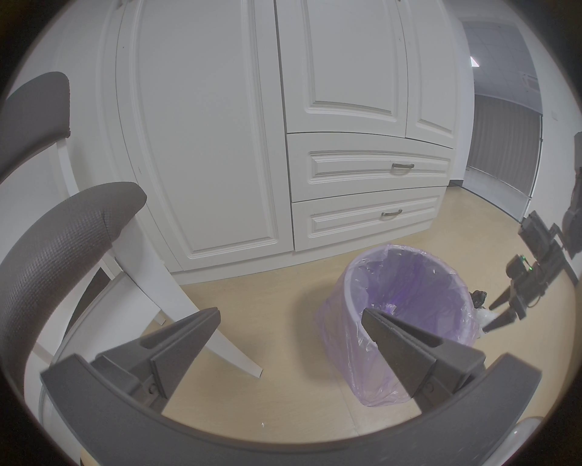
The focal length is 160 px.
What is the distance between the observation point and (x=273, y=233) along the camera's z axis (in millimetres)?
485

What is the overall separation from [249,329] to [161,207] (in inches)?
16.47

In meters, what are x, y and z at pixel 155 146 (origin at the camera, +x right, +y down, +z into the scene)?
(-0.320, -0.207, 0.268)

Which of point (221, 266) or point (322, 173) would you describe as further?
point (221, 266)

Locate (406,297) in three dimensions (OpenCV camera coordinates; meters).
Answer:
(0.261, 0.143, 0.289)

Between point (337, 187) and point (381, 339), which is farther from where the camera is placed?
point (337, 187)

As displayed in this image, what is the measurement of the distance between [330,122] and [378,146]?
0.558ft

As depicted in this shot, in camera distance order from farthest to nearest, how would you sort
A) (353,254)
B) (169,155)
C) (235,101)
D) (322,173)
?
(353,254) → (322,173) → (169,155) → (235,101)

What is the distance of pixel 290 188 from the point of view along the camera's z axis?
16.37 inches

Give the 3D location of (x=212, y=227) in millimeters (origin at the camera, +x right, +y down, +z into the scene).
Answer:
(-224, -17, 426)

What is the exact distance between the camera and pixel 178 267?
47.1cm

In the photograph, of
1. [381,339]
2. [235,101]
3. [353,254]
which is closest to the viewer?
[381,339]

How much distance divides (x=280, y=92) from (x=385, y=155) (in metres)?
0.355

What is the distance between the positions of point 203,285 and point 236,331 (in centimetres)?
23.8

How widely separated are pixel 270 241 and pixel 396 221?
52.7 centimetres

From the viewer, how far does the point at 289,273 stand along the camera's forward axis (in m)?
0.570

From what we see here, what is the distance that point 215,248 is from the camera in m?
0.471

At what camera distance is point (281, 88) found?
274 millimetres

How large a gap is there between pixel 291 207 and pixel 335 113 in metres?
0.277

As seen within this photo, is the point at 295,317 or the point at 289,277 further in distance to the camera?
the point at 289,277

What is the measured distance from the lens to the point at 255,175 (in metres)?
0.375

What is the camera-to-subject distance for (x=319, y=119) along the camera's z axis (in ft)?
1.081

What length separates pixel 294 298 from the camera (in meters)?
0.480
